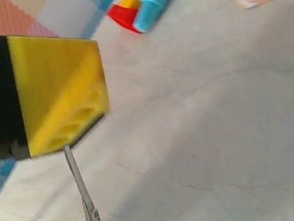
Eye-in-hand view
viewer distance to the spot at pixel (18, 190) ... 58.0 centimetres.
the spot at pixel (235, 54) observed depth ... 40.3 centimetres.
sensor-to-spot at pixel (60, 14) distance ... 69.0 centimetres.
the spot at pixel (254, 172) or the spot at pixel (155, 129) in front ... The spot at pixel (254, 172).
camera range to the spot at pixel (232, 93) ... 38.2 centimetres.
